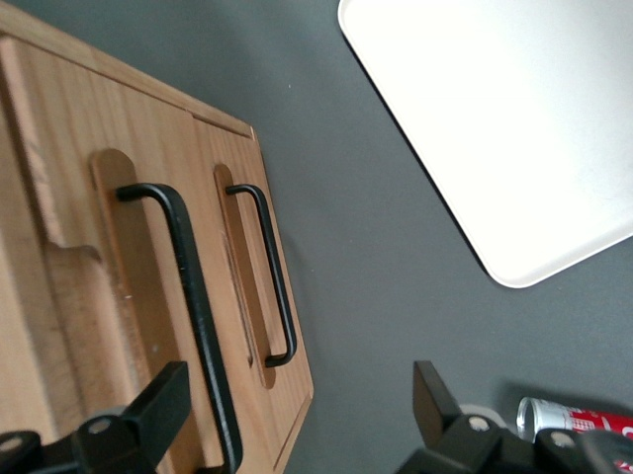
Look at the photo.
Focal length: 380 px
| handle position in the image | (193,296) |
